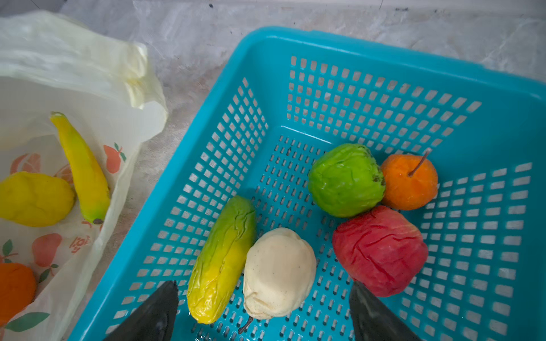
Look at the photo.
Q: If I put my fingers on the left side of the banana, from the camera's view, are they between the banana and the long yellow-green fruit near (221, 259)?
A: no
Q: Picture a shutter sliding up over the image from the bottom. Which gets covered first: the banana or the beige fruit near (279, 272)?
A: the beige fruit
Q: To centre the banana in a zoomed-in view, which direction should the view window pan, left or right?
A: left
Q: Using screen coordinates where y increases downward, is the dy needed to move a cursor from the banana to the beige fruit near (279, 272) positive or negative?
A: positive
